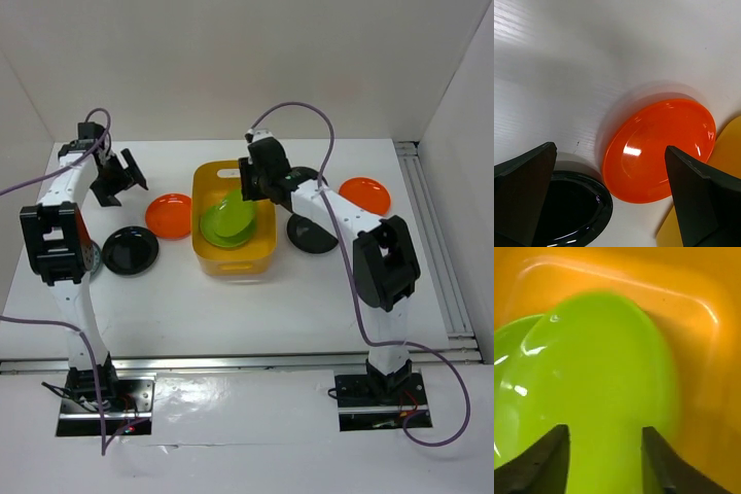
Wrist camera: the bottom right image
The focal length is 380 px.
Query: Give an estimate of the distance between the spot at pixel [575, 339] and the spot at pixel [588, 432].
[A] 30 mm
[B] 57 mm
[C] 208 mm
[D] 109 mm
Result: [B] 57 mm
Query: For the log: distance between the spot at pixel [600, 476] and the spot at pixel [625, 307]?
[A] 51 mm
[B] 102 mm
[C] 26 mm
[D] 13 mm
Result: [B] 102 mm
Query: Which has the larger distance to the camera, the spot at pixel [600, 476] or the spot at pixel [544, 456]?
[A] the spot at pixel [544, 456]
[B] the spot at pixel [600, 476]
Result: [B] the spot at pixel [600, 476]
Query: Judging by depth only, is the spot at pixel [690, 350] nearer to the viewer than the spot at pixel [628, 428]?
[A] No
[B] Yes
Result: [A] No
Query: What's the range from the camera to the spot at pixel [625, 307]?
[A] 226 mm
[B] 149 mm
[C] 518 mm
[D] 342 mm
Result: [A] 226 mm
Query: How far off is the spot at pixel [588, 432] from whoever took this picture?
[A] 229 mm
[B] 50 mm
[C] 23 mm
[D] 107 mm
Result: [A] 229 mm
Query: Find the depth of the spot at pixel [575, 339].
[A] 149 mm
[B] 365 mm
[C] 570 mm
[D] 234 mm
Result: [D] 234 mm
